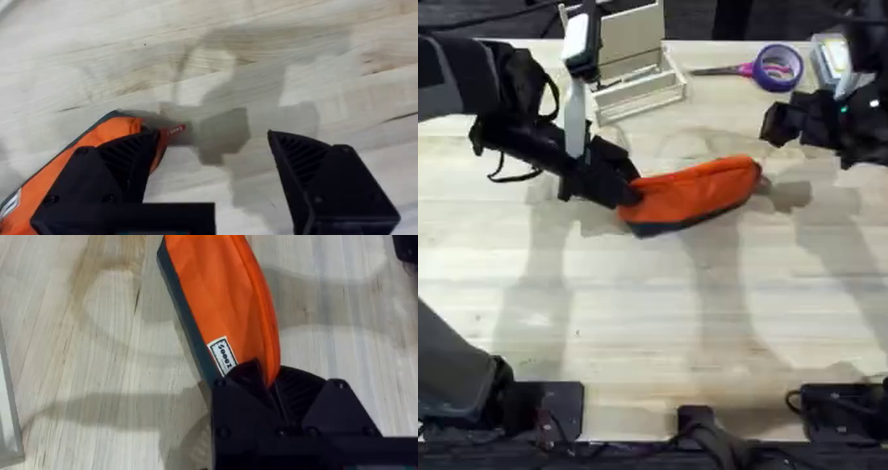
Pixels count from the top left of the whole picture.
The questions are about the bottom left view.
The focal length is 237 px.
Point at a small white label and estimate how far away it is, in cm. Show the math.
Pixel: (222, 356)
Opposite edges: (213, 360), (232, 351)
Apparent size = √((232 − 213)² + (360 − 351)²) = 21 px
Actual size ≈ 1.8 cm
Depth = focal length × actual size ÷ apparent size = 237 × 1.8 ÷ 21 = 20.3 cm
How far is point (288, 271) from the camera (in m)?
0.328
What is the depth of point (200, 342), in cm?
20.9
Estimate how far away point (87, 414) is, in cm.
22.5
